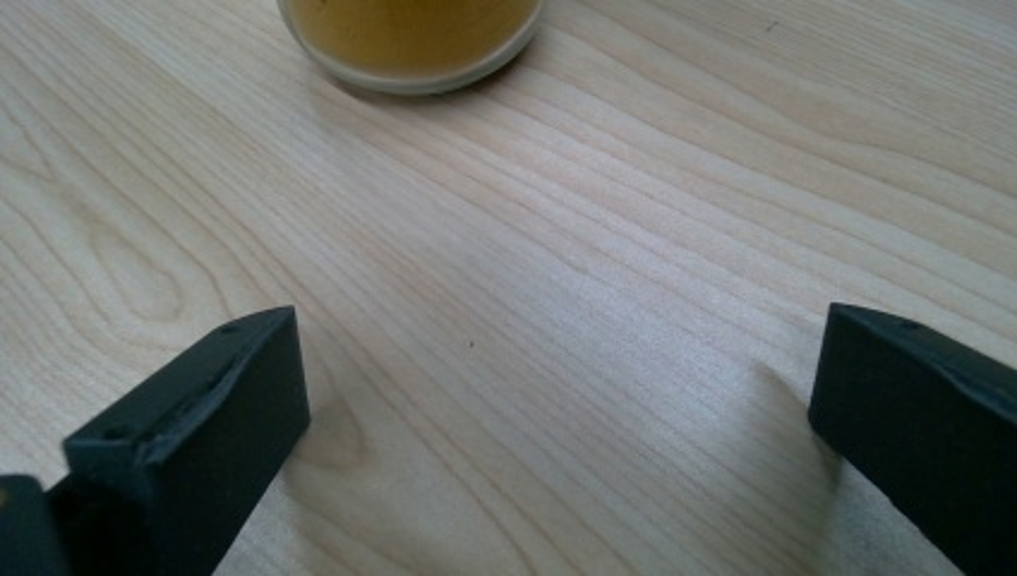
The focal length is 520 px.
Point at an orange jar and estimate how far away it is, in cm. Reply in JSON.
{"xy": [413, 42], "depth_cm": 10.6}
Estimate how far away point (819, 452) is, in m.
0.09
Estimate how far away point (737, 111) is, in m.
0.12
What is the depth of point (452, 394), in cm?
9.4
